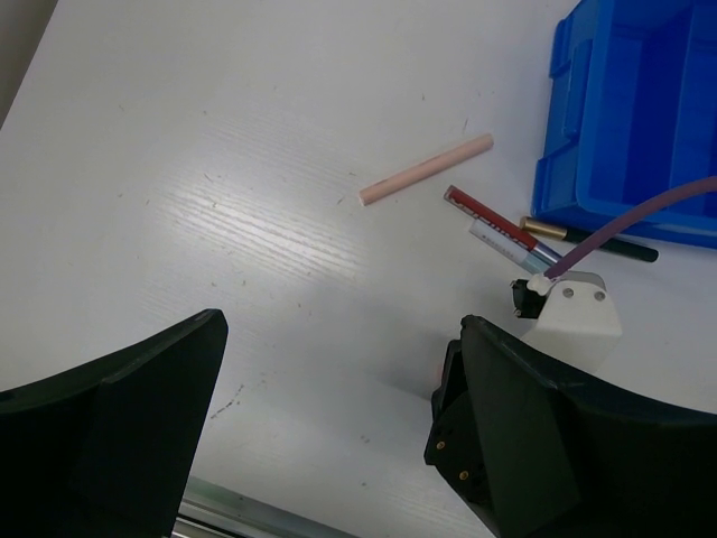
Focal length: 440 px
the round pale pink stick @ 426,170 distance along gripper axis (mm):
239
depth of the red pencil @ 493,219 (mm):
391
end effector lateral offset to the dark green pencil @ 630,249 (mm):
right by 252
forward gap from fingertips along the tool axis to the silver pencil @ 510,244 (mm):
188
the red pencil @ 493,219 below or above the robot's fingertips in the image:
above
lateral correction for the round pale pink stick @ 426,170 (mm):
right by 64
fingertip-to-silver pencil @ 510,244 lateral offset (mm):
right by 140
